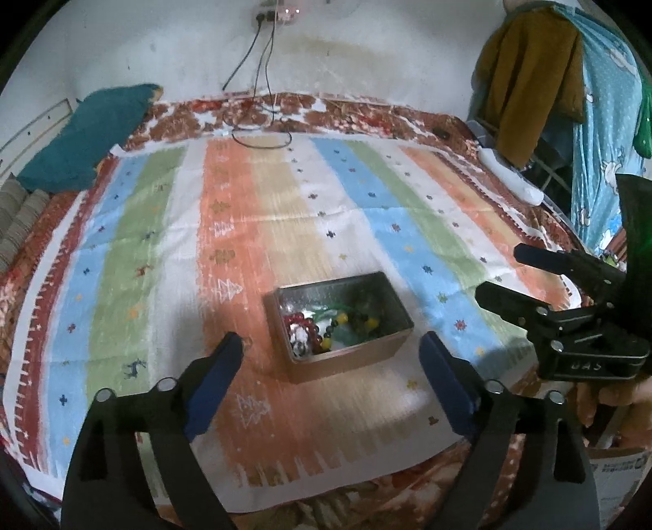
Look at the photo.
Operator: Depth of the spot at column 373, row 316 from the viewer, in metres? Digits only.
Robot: 0.326
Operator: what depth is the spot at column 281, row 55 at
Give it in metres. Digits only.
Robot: 0.737
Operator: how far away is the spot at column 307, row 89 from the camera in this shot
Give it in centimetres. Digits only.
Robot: 89.5
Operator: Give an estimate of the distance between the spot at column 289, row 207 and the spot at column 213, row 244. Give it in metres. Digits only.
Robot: 0.166
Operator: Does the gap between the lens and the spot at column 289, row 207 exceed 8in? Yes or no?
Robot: yes
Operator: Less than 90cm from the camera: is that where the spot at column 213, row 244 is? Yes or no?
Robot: yes
